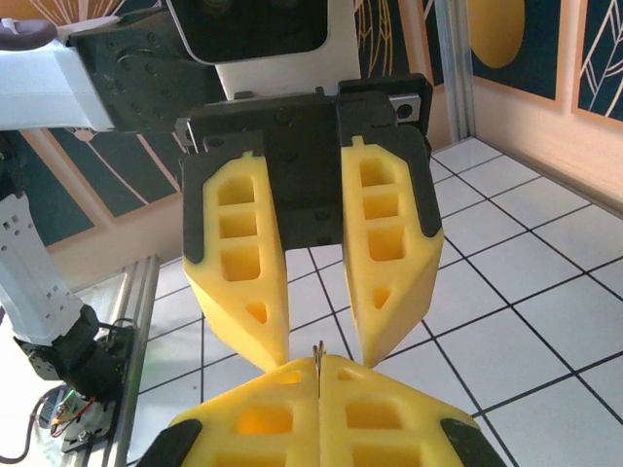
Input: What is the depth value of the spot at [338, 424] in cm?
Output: 6.2
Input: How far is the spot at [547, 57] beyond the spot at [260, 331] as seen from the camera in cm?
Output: 45.6
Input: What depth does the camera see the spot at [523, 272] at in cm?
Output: 49.0
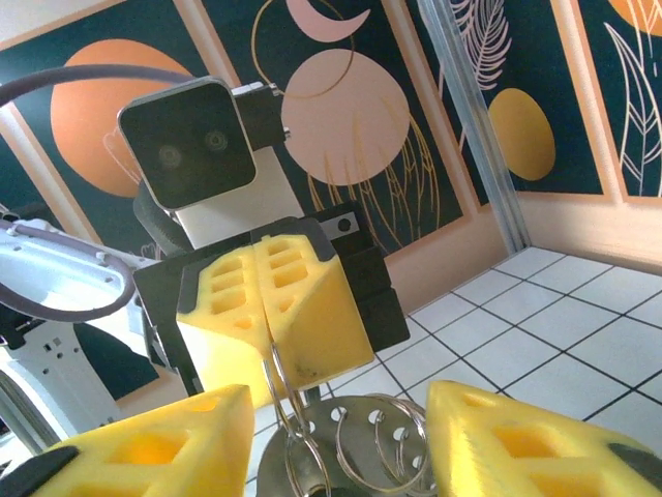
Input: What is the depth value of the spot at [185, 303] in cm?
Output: 12.2
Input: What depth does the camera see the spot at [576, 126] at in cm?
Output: 63.3
